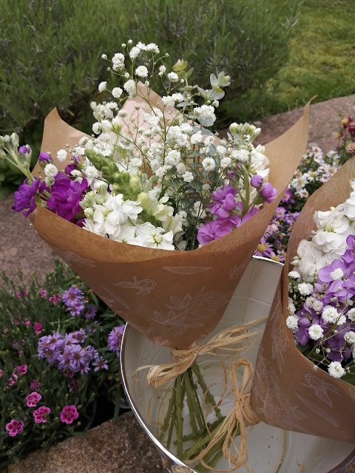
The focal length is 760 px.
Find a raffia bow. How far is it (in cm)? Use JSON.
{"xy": [239, 393], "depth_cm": 96.4}
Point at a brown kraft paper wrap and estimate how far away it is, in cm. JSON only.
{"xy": [157, 273], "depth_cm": 78.1}
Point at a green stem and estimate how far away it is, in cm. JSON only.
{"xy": [179, 414], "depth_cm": 98.6}
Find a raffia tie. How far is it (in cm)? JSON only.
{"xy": [211, 347], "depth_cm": 96.3}
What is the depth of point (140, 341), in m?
1.022
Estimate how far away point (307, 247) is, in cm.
87.2
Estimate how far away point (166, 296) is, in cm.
82.3
